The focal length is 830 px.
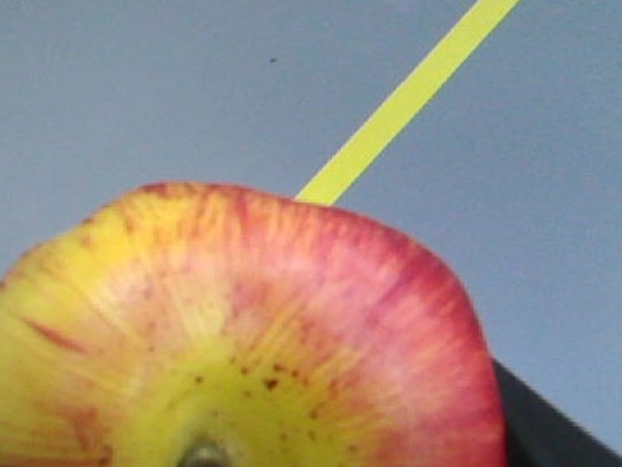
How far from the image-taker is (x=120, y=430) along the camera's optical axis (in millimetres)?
96

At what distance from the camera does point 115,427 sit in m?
0.095

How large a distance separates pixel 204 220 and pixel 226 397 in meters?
0.022

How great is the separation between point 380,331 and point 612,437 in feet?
3.580

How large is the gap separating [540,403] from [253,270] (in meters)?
0.041

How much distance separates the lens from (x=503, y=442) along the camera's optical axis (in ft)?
0.336

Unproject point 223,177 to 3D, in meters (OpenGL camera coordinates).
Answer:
(-0.142, 0.090, -1.346)

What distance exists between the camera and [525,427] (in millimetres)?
102

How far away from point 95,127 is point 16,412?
1.393m

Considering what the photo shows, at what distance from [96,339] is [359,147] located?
1261 millimetres

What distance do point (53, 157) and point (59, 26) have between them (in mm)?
307

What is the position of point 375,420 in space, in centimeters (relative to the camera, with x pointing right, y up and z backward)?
(0.7, -2.2, -10.0)

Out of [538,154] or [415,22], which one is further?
[415,22]

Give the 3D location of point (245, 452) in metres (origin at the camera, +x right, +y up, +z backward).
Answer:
(-0.008, -0.026, -0.102)

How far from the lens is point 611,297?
118.0 cm

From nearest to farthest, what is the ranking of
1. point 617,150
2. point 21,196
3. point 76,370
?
point 76,370 < point 617,150 < point 21,196

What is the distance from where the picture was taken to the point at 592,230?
122.8cm

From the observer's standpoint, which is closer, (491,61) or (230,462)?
(230,462)

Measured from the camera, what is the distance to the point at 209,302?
0.100m

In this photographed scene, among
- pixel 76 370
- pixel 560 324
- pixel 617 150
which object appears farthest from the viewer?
pixel 617 150

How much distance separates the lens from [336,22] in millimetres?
1465

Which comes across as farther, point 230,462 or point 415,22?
point 415,22

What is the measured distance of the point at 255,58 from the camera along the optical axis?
1453mm
